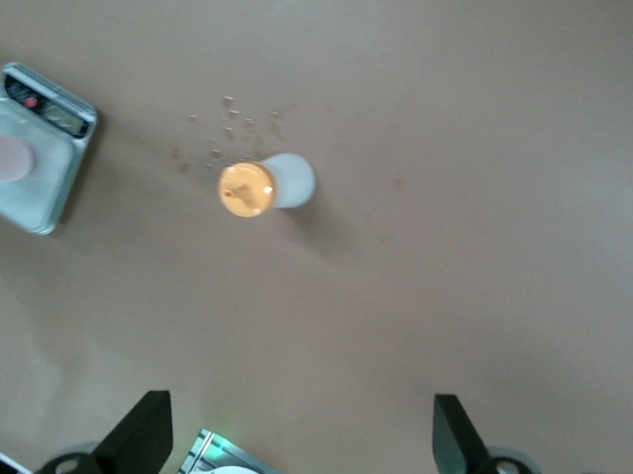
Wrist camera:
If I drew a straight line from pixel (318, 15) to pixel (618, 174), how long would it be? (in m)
~0.406 meters.
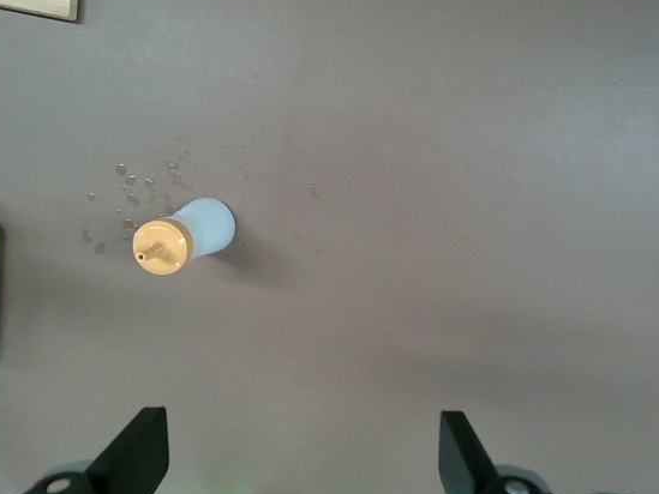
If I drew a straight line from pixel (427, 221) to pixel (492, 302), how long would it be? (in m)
~0.140 meters.
